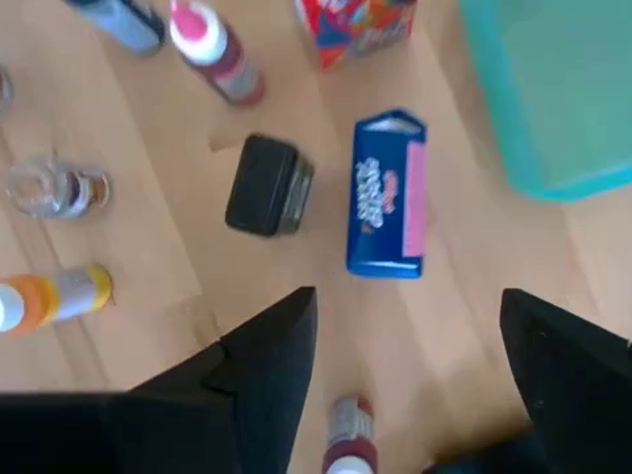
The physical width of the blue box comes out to 36 millimeters.
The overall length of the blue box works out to 81 millimeters.
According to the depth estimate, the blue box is 203 millimeters from the camera.
